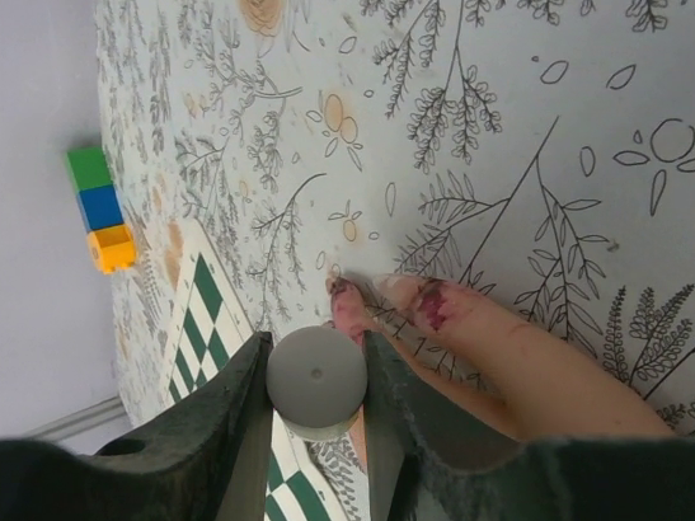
What distance separates the spot at (441, 416) from the camera?
A) 30.7 centimetres
B) 8.7 centimetres
C) 4.6 centimetres
D) 16.3 centimetres
Answer: B) 8.7 centimetres
Checking: how far is the spot at (5, 400) from my camera right now?
A) 78.4 centimetres
B) 167.6 centimetres
C) 764.8 centimetres
D) 358.0 centimetres
Answer: A) 78.4 centimetres
Distance of the spot at (13, 233) from the lens?
A) 55.5 centimetres
B) 34.1 centimetres
Answer: A) 55.5 centimetres
Where along the depth axis is the spot at (245, 113), counting from the camera?
A) 25.0 centimetres
B) 13.4 centimetres
C) 7.2 centimetres
Answer: A) 25.0 centimetres
